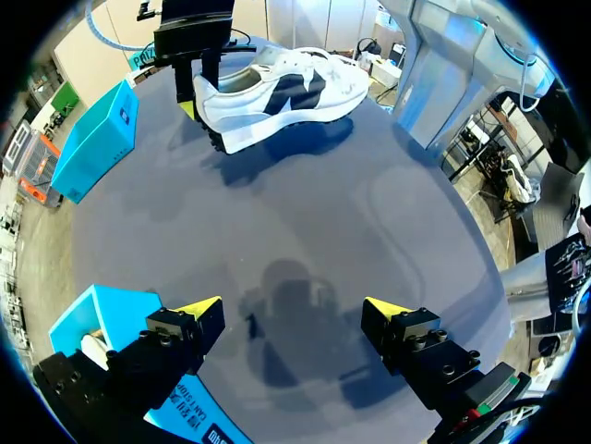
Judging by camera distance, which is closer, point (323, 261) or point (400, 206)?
point (323, 261)

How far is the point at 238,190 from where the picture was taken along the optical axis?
32.6cm

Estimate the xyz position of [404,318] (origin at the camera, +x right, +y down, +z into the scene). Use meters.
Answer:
(0.049, 0.040, 0.069)

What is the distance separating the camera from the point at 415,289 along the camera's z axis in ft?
0.886

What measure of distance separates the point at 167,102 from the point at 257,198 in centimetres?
51.8

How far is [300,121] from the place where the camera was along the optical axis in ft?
0.846

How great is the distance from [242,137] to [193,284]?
234 mm

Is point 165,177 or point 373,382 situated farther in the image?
point 165,177

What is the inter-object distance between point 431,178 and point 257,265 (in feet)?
1.314

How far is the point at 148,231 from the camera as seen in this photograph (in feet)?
0.980

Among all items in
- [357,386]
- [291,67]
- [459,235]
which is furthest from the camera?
[459,235]

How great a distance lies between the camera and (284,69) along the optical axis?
0.611 feet

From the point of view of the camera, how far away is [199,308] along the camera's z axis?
0.086m

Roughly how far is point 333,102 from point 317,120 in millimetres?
39

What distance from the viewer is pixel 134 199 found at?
32.2cm

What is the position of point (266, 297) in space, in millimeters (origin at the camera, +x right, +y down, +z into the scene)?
(-40, 103, 269)

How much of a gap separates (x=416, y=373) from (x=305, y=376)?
25.4 centimetres

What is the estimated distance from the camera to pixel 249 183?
1.085 feet

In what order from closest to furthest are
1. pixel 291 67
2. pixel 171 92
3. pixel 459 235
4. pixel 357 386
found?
pixel 291 67, pixel 357 386, pixel 459 235, pixel 171 92

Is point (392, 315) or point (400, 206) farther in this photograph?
point (400, 206)

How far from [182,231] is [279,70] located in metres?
0.291

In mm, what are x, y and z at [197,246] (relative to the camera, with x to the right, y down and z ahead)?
(-159, 33, 292)

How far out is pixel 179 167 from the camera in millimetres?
346
